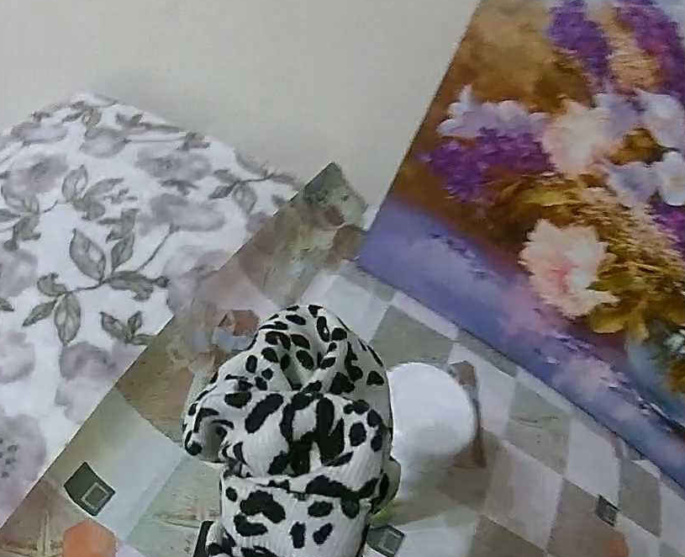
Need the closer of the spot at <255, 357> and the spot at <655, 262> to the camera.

spot at <255, 357>

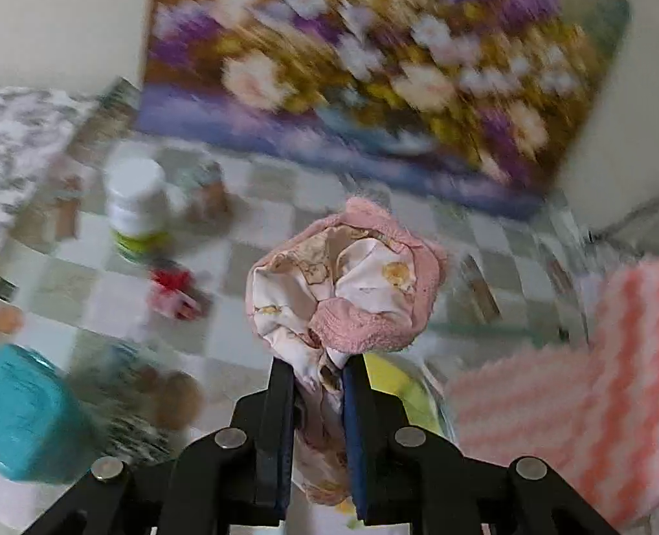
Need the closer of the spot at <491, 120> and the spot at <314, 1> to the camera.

spot at <314, 1>

